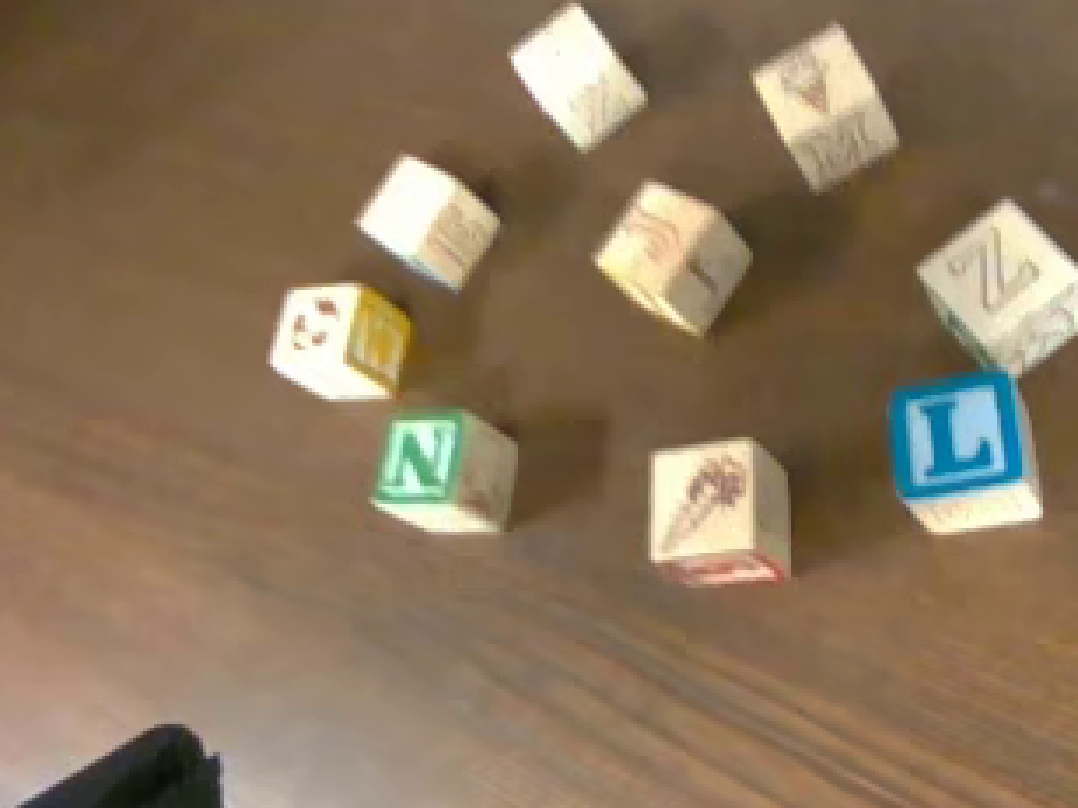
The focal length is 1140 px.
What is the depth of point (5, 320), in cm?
52.5
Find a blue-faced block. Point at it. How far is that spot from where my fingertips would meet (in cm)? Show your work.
Where the fingertips would meet: pixel (673, 790), depth ~ 9.5 cm
Blue-faced block: pixel (960, 445), depth ~ 27.7 cm
Forward = object depth - fingertip depth = 27.7 - 9.5 = 18.2 cm
Right of the fingertips ~ 7.0 cm
Down from the fingertips ~ -1.7 cm
Distance = sqrt(forward**2 + right**2 + down**2) = sqrt(18.2**2 + 7.0**2 + (-1.7)**2) = 19.6 cm
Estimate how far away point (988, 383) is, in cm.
28.0
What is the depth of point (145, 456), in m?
0.45
